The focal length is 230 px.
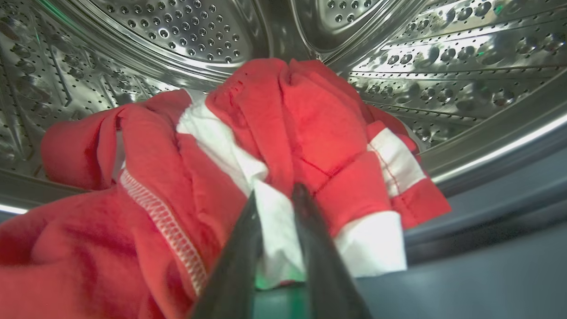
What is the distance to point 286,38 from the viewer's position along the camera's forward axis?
326mm

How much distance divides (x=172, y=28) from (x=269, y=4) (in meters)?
0.133

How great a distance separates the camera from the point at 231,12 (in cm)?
29.6

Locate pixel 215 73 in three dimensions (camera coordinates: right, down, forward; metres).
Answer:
(-0.102, -0.130, 0.345)

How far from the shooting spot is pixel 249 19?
305 mm

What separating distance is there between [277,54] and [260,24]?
0.145 feet

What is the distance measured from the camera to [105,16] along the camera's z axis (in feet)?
0.916

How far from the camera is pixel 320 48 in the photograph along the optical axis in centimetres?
32.8

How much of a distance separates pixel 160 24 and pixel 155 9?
1.8cm

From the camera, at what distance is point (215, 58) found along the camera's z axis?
0.336m

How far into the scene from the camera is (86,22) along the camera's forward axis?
273 mm

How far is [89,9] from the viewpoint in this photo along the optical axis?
0.885ft

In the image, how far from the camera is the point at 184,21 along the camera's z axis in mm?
298

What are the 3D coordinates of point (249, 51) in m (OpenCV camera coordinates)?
(-0.049, -0.156, 0.335)

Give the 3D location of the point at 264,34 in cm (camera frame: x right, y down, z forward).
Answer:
(-2.6, -17.4, 32.1)
